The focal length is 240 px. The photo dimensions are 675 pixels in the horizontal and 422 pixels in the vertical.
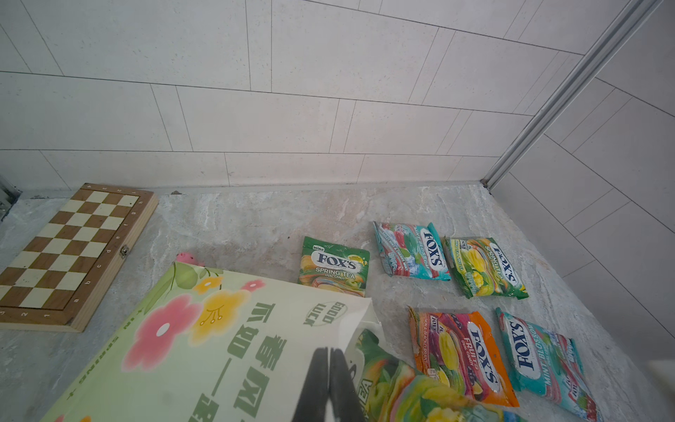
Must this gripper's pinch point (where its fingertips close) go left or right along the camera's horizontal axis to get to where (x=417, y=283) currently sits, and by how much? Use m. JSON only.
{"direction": "right", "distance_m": 0.188}

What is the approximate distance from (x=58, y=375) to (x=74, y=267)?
135 millimetres

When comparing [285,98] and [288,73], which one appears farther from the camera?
[285,98]

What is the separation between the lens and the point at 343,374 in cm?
7.3

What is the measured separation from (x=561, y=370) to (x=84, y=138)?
3.000 feet

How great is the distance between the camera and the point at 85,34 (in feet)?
1.082

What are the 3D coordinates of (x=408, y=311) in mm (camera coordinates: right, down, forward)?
(147, 145, 420)

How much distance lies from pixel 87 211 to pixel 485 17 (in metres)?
0.783

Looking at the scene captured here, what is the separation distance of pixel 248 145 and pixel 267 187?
99 millimetres

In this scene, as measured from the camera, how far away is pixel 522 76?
538mm

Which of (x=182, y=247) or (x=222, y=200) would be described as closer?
(x=182, y=247)

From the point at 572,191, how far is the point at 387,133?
487 millimetres

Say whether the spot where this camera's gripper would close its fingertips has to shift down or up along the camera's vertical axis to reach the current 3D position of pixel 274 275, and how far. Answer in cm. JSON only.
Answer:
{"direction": "down", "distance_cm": 3.8}

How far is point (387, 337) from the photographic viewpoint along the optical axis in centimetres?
40.3

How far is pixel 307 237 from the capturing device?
18.72 inches

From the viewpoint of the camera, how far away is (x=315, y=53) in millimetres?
414

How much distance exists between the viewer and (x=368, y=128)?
1.802 feet

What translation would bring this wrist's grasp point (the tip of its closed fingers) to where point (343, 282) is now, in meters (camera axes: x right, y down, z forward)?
(0.031, 0.046, 0.322)

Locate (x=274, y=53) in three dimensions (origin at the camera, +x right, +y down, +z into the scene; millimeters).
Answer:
(-89, -271, 400)

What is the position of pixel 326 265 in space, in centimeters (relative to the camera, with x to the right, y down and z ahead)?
(0.1, 7.2, 44.4)

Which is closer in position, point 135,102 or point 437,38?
point 135,102

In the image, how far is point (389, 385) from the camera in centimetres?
17.0

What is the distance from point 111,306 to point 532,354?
679mm

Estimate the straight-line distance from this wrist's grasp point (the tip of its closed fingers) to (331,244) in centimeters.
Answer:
38.6

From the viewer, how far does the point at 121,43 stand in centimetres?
34.6
